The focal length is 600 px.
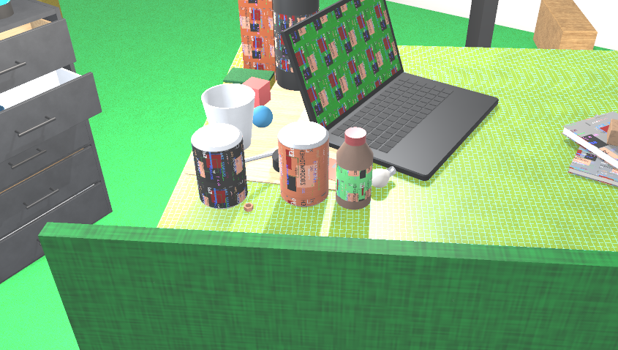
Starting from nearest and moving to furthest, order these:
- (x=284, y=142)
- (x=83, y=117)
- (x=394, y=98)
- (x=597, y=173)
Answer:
(x=284, y=142)
(x=597, y=173)
(x=394, y=98)
(x=83, y=117)

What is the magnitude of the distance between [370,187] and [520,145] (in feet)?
1.040

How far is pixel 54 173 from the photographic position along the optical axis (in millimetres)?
2062

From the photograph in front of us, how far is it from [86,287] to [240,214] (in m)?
0.314

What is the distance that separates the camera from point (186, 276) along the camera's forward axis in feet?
1.898

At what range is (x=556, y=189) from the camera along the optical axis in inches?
36.39

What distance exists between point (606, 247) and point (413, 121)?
387mm

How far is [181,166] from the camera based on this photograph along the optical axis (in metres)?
2.608

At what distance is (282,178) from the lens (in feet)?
2.886

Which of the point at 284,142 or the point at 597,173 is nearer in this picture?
the point at 284,142

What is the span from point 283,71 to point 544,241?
59.8 centimetres

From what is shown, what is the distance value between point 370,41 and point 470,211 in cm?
42.0

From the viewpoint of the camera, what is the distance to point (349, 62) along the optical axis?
1.092 m

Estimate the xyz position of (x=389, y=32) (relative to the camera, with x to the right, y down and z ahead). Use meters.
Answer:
(0.160, -0.283, 1.191)

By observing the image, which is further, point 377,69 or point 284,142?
point 377,69

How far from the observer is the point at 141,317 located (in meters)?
0.620

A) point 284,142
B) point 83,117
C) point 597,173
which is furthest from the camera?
point 83,117

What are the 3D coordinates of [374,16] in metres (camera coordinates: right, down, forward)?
(0.127, -0.305, 1.151)

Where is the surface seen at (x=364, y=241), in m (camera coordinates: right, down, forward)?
(0.051, 0.062, 0.551)

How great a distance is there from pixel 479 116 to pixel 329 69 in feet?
0.937

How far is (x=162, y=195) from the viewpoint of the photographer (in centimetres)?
244.2

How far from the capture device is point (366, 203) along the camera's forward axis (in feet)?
2.919

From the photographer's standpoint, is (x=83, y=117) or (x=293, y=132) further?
(x=83, y=117)
